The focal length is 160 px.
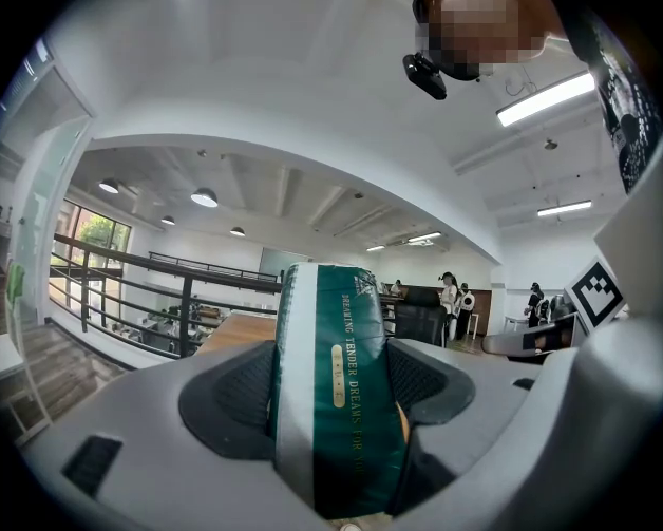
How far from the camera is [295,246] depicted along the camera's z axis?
6.50m

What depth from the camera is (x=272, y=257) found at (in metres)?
6.40

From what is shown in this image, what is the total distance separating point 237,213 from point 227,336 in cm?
640.0

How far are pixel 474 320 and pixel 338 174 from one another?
5349mm

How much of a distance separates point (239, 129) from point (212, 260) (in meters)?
5.72

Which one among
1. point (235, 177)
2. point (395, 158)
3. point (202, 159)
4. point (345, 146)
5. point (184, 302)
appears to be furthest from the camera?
point (235, 177)

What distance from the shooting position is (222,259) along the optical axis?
545.4cm

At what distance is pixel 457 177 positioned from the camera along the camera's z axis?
2369mm

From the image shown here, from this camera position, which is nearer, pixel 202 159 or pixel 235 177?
pixel 202 159

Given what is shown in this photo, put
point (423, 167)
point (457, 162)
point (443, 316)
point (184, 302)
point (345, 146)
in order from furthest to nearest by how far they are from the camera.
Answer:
point (457, 162) → point (423, 167) → point (345, 146) → point (443, 316) → point (184, 302)

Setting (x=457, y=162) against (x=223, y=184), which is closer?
(x=457, y=162)

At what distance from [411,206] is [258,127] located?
187.7cm

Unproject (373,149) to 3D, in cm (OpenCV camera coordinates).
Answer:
(49.7, -138.3, 162.6)

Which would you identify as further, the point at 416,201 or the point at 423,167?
the point at 423,167

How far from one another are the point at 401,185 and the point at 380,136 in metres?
0.74

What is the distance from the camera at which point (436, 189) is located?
203.7cm

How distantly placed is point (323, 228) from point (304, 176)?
284.5 centimetres

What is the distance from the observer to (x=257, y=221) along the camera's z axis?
5913 millimetres

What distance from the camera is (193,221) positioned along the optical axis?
4.89 metres

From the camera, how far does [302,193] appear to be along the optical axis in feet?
15.71

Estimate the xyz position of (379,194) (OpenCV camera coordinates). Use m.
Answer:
(0.549, -0.809, 1.699)

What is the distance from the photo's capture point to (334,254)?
23.166 ft

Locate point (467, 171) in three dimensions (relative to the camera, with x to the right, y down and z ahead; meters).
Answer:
(2.619, -1.817, 2.272)
